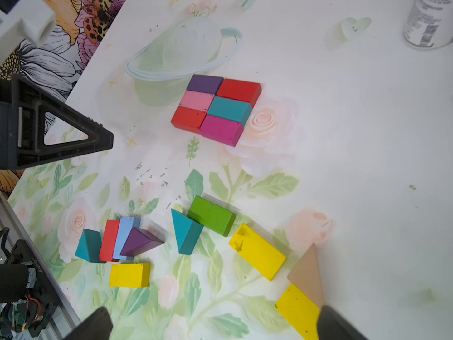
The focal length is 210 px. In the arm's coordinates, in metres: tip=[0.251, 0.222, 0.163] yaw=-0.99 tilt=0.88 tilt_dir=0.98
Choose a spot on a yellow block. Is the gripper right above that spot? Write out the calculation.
Yellow block: pixel (296, 312)
Spot straight below the gripper: (273, 290)
Error right in the image ≈ 0.023 m
Error up in the image ≈ -0.016 m
Image right, in the arm's axes = (cos(yaw), sin(yaw)) = (cos(-0.99), sin(-0.99)) = (0.549, -0.836)
Image up, in the arm's axes = (-sin(yaw), cos(yaw)) = (0.836, 0.549)
Move = error right · image right + error up · image up = 0.023 · (0.549, -0.836) + (-0.016) · (0.836, 0.549) = (-0.001, -0.028) m
New position = tip + move = (0.251, 0.222) + (-0.001, -0.028) = (0.250, 0.194) m
Distance to move = √((-0.001)² + (-0.028)²) = 0.028 m
Lined up (within 0.02 m)? 0.028 ≥ 0.02, so no
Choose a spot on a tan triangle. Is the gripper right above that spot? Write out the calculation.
Tan triangle: pixel (308, 279)
Spot straight below the gripper: (273, 290)
Error right in the image ≈ 0.038 m
Error up in the image ≈ 0.012 m
Image right, in the arm's axes = (cos(yaw), sin(yaw)) = (cos(-0.99), sin(-0.99)) = (0.549, -0.836)
Image up, in the arm's axes = (-sin(yaw), cos(yaw)) = (0.836, 0.549)
Move = error right · image right + error up · image up = 0.038 · (0.549, -0.836) + 0.012 · (0.836, 0.549) = (0.031, -0.025) m
New position = tip + move = (0.251, 0.222) + (0.031, -0.025) = (0.282, 0.197) m
Distance to move = √(0.031² + (-0.025)²) = 0.040 m
Lined up (within 0.02 m)? 0.040 ≥ 0.02, so no
